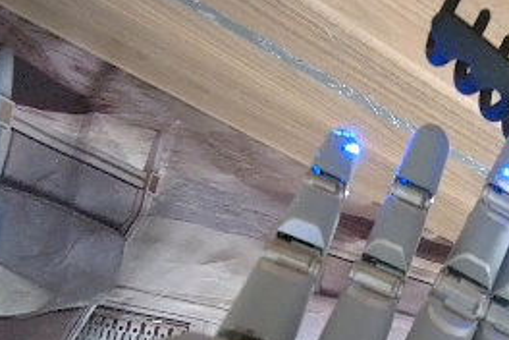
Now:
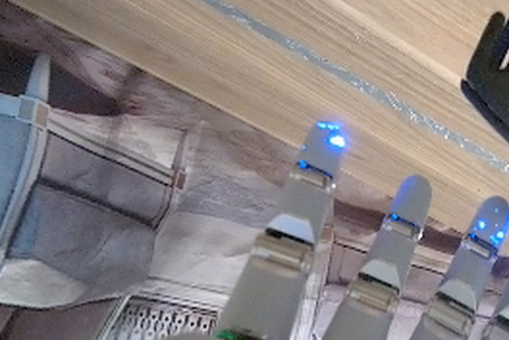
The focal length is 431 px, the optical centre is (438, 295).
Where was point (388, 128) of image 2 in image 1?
[370, 133]
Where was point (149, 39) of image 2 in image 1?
[117, 34]
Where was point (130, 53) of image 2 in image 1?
[99, 47]
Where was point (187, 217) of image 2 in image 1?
[160, 222]
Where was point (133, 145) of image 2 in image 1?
[104, 145]
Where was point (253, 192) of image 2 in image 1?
[230, 196]
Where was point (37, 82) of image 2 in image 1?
[0, 76]
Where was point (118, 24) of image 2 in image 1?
[83, 16]
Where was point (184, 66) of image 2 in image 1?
[155, 63]
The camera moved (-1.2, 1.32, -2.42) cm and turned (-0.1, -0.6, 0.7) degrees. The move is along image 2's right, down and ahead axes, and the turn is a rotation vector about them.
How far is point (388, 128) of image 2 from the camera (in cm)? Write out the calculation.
In image 1: (370, 133)
Lens distortion: small, but non-square pixels can throw off triangulation
Depth: about 43.0 cm
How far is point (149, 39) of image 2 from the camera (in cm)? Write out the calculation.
In image 1: (117, 34)
Lens distortion: small, but non-square pixels can throw off triangulation
Depth: about 44.6 cm
